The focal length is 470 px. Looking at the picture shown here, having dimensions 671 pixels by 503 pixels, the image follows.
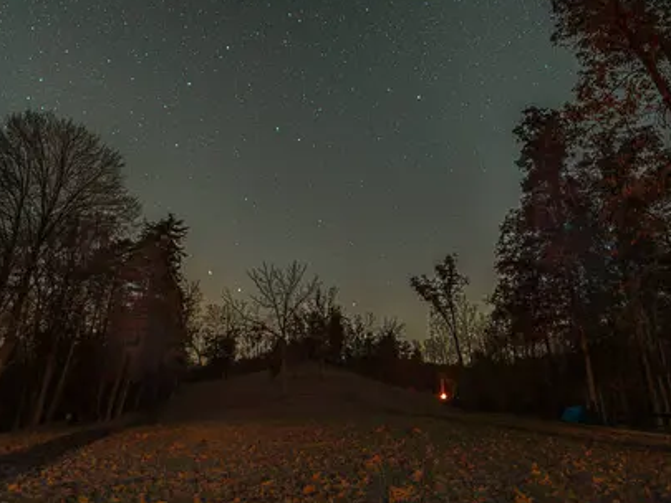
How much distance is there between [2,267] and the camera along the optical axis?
17286mm

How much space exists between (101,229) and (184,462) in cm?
1393

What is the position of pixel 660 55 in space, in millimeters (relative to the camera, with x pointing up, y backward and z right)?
(5140, -12711, 8421)

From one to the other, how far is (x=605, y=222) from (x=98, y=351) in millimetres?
31103

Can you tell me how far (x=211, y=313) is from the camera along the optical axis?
2138 inches

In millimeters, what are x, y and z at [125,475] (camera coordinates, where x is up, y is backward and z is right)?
(-4009, -8400, -3788)

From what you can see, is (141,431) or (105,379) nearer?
(141,431)

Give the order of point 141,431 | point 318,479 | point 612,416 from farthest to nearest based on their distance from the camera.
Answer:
point 612,416 → point 141,431 → point 318,479

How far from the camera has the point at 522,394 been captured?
28763 mm

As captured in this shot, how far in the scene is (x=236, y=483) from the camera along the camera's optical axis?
7.58m

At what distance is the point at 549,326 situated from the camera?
90.5 feet

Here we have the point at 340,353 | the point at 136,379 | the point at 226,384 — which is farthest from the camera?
the point at 340,353

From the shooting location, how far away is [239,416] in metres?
26.1

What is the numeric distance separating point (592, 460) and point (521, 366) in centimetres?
2231

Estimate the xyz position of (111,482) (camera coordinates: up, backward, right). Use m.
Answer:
(-3.83, -7.79, -3.74)

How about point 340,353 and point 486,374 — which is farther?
point 340,353

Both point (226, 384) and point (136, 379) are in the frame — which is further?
point (226, 384)

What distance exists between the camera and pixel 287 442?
12991 mm

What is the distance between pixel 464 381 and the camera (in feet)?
112

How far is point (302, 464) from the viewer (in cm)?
933

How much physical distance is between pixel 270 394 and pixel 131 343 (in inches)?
448

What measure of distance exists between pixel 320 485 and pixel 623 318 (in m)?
24.1

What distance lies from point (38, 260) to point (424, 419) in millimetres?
17022
